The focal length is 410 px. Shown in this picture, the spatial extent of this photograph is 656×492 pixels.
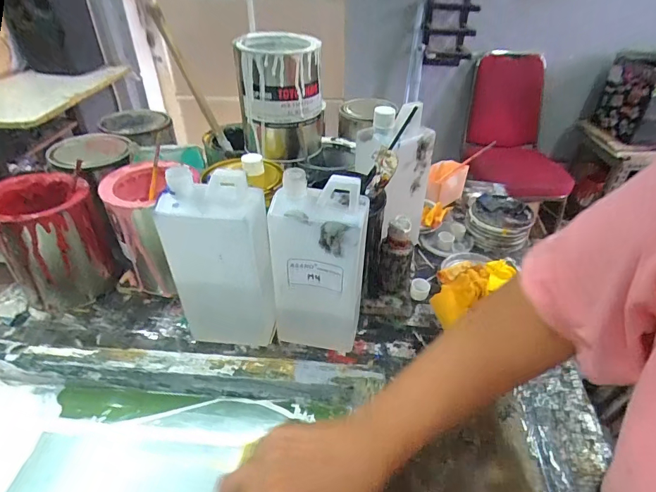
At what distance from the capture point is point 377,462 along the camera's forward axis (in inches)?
12.29

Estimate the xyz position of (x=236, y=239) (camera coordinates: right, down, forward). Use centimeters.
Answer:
(-8.8, -0.6, 41.0)

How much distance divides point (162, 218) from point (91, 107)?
5.594ft

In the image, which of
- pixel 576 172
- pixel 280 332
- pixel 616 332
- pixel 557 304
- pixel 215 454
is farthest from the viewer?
pixel 576 172

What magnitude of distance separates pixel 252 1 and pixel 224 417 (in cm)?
169.8

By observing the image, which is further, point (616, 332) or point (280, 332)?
point (280, 332)

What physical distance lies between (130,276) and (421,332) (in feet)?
1.303

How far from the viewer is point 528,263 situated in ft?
1.173

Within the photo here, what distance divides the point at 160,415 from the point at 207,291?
0.435 ft

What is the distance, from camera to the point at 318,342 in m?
0.498

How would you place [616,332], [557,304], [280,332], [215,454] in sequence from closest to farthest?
[616,332] < [557,304] < [215,454] < [280,332]

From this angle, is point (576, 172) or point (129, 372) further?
point (576, 172)

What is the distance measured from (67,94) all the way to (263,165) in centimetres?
125.4

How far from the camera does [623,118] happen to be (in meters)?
1.729

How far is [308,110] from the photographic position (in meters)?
0.531

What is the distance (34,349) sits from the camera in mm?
455

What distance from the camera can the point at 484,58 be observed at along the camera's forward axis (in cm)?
185.5

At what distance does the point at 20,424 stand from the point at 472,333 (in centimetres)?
45.0

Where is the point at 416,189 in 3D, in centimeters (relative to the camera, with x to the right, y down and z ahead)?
(12.6, -7.9, 56.7)

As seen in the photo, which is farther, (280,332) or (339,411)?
(280,332)

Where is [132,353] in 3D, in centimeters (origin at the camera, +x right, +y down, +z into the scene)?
(-20.4, 11.3, 45.0)

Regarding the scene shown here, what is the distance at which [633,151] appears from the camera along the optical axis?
178.6 centimetres

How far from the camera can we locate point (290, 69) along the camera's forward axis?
1.586 feet
